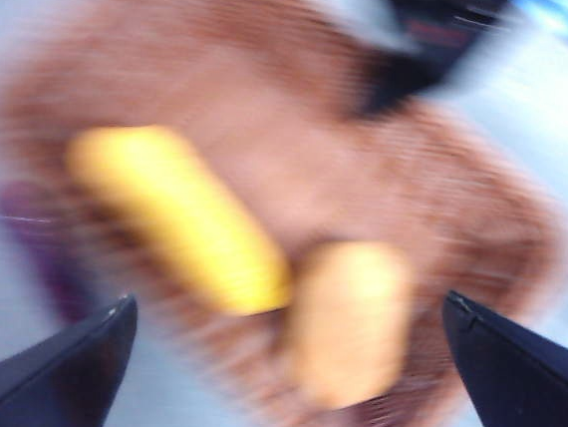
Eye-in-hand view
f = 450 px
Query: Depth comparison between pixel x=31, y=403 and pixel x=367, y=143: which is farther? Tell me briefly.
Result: Looks like pixel x=367, y=143.
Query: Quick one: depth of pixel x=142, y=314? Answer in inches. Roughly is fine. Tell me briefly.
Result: Estimated at 12 in.
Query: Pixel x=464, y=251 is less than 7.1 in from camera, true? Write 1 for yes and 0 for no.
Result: 0
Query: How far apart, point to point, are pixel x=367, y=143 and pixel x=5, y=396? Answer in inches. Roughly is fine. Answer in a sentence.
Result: That's roughly 11 in.
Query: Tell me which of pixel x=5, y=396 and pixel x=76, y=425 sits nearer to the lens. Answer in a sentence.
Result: I'd say pixel x=5, y=396.
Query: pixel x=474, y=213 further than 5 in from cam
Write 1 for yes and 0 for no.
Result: 1
